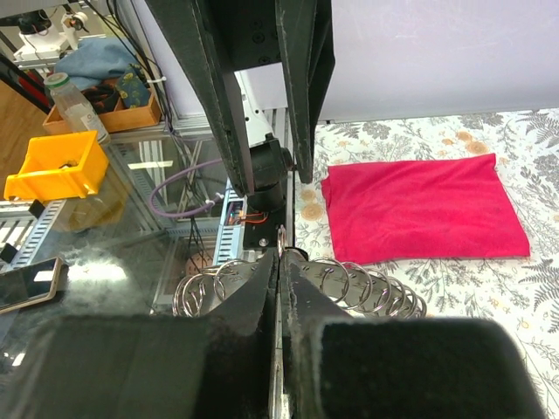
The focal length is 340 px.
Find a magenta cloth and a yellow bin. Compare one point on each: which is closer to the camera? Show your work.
Magenta cloth: pixel (445, 209), depth ≈ 55.8 cm
Yellow bin: pixel (58, 157), depth ≈ 73.2 cm
Comparison: 55.8 < 73.2
Answer: magenta cloth
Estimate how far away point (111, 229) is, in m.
0.631
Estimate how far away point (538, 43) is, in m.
0.684
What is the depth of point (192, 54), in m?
0.133
